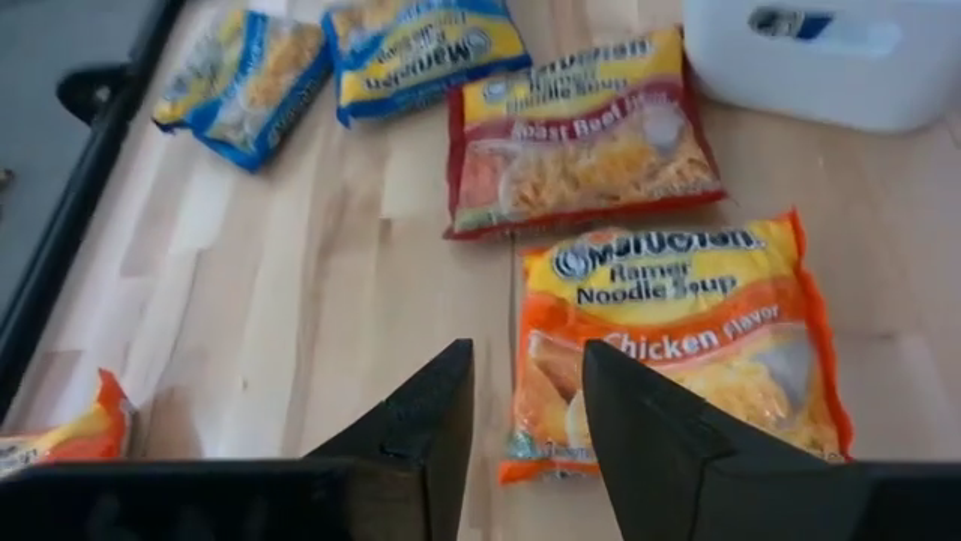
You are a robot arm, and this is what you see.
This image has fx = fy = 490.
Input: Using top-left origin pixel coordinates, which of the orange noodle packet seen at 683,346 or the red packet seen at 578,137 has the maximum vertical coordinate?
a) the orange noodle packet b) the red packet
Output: a)
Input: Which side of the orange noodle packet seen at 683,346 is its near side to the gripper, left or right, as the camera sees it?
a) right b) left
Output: b)
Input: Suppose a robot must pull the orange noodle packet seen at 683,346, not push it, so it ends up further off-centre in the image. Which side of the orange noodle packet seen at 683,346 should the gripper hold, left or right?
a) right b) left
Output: a)
